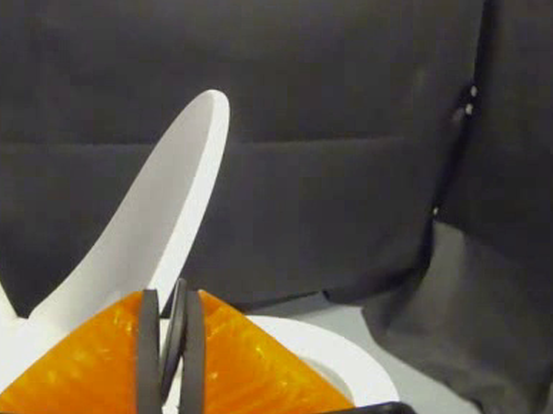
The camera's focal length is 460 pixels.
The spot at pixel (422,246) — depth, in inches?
~50.1in
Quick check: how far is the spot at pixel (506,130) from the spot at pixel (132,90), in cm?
~78.2cm
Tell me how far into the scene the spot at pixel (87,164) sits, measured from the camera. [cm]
~86.5cm
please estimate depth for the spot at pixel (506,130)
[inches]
~35.3in
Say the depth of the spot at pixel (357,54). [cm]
~84.7cm
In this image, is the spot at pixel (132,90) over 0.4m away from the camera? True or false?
true
